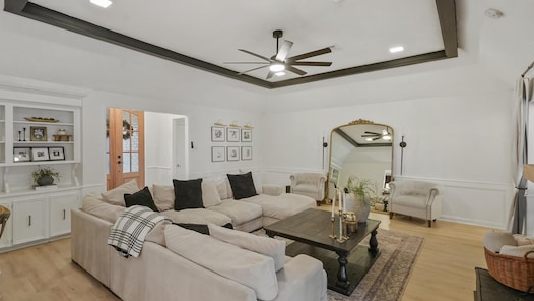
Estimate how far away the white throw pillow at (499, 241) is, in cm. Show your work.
Opposite edges: (483, 241), (516, 241)
True size ≈ 29.9 cm
Apparent size = 516 − 483 = 33 px
Focal length ≈ 280 px
Depth = focal length × true size / apparent size = 280 × 29.9 / 33 = 253.7 cm
